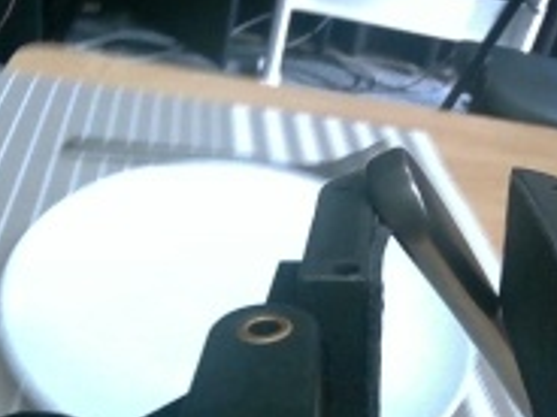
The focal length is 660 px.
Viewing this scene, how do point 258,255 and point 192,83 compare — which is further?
point 192,83

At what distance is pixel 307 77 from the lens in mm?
2123

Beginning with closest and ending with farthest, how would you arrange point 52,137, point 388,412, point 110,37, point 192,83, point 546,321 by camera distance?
point 546,321
point 388,412
point 52,137
point 192,83
point 110,37

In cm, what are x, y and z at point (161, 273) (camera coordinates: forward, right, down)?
(32.0, -5.3, 3.0)

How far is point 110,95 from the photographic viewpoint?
0.468 m

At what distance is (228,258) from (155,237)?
0.036 meters

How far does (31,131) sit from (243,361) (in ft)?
1.241

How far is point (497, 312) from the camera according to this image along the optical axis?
0.098 meters

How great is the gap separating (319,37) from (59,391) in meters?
2.154

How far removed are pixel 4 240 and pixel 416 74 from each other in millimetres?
2144

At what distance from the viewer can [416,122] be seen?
524mm

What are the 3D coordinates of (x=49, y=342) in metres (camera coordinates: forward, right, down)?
(0.264, -0.084, 0.051)

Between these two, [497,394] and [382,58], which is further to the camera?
[382,58]

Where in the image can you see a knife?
[455,282]

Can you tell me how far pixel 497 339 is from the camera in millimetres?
98

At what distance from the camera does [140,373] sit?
27.1 centimetres

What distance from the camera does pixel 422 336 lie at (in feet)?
0.984

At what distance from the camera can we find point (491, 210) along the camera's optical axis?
43.0 centimetres
